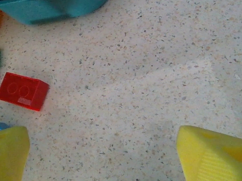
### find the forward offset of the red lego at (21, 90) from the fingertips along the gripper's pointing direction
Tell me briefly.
10.9 cm more.

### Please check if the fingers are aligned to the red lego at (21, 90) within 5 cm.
no

